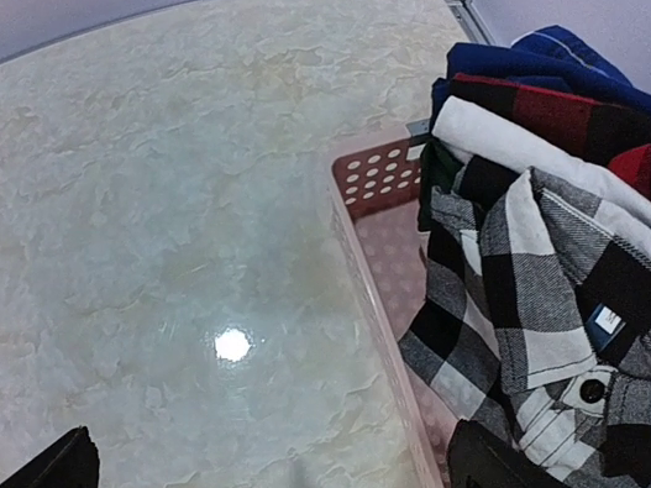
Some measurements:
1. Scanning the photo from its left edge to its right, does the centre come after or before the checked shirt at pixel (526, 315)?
before
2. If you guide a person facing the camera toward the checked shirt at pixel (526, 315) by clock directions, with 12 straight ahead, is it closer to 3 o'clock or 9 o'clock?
9 o'clock
